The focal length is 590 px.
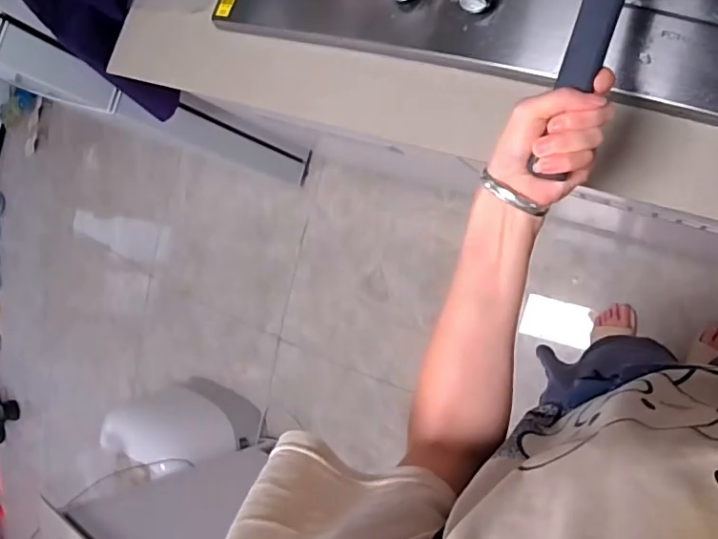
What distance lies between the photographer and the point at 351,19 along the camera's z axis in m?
0.89

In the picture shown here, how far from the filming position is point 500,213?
1.351ft

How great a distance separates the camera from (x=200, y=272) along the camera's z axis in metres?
1.92

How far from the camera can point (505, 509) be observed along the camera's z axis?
0.26 m

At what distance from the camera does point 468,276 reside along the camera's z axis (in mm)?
425

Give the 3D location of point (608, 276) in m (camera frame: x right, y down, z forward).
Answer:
(0.612, 0.023, 1.351)

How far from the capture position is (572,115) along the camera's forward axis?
0.37m

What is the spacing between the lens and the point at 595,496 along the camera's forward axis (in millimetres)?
236

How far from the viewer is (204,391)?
6.052 feet

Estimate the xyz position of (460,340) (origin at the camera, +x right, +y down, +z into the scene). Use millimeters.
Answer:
(72, 51, 418)

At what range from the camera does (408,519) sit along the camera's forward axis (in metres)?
0.28
